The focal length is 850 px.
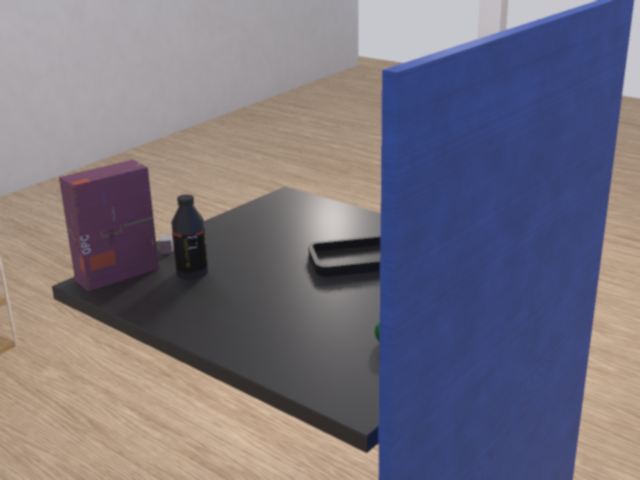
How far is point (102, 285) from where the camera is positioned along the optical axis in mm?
1536

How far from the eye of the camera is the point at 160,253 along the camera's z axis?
1.66 metres

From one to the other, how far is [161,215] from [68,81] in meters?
1.01

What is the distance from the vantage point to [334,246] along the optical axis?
5.425 ft

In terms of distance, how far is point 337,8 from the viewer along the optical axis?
627.3 centimetres

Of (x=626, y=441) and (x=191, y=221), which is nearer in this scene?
(x=191, y=221)

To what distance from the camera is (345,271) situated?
1.56 m

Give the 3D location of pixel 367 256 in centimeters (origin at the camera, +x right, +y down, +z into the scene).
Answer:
(9.1, 3.2, 162.4)

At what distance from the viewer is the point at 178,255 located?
60.74 inches

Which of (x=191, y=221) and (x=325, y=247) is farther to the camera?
(x=325, y=247)

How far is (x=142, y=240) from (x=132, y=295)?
112 millimetres

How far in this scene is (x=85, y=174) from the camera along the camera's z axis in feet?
4.89

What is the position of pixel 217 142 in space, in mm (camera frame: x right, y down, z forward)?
(-597, -567, 4924)

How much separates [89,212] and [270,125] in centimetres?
380.0

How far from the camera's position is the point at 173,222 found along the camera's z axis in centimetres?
152.5

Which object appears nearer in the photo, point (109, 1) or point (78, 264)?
point (78, 264)

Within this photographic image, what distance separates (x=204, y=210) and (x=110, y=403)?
1.54 m
